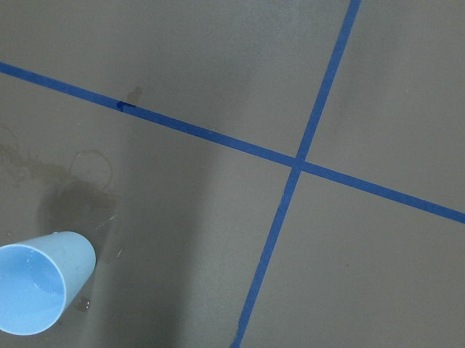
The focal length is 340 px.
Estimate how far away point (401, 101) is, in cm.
33.2
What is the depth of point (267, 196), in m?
0.344
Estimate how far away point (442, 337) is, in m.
0.353
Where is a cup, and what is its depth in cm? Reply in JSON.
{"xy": [40, 287], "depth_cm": 33.2}
